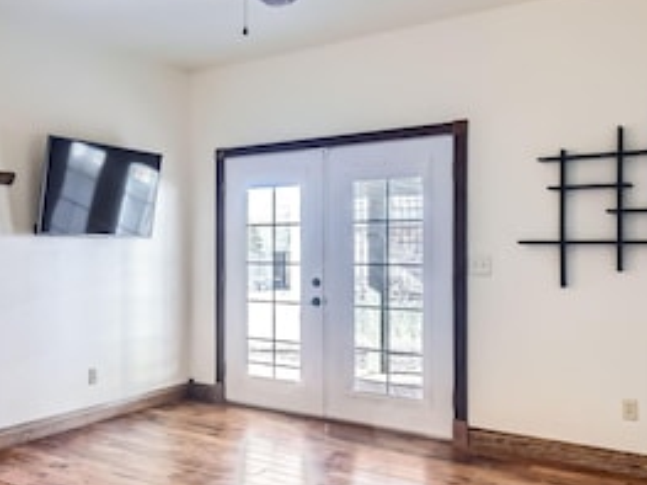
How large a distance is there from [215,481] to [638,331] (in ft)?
8.22

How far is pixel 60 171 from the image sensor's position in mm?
4473

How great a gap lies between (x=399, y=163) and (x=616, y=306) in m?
1.55

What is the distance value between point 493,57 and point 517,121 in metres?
0.44

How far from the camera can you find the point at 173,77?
229 inches

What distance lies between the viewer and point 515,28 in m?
4.77

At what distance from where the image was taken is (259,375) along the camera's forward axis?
565 cm

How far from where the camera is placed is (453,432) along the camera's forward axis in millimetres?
4885

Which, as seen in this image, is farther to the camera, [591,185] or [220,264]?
[220,264]

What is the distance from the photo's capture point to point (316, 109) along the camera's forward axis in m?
5.43

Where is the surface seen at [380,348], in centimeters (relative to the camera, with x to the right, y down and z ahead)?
(35, 74, 516)

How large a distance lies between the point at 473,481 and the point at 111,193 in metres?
2.93

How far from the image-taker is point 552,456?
4.64 meters

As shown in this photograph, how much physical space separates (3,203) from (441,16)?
3047mm

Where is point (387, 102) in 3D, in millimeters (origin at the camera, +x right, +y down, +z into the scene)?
(392, -962, 5171)

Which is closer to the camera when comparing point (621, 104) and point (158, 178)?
point (621, 104)

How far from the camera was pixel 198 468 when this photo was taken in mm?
4076

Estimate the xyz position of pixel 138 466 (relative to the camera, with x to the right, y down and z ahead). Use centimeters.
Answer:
(-108, 131, 404)

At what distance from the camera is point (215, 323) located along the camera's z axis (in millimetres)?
5811

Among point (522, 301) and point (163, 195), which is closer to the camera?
point (522, 301)

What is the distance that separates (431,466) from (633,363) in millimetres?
1251
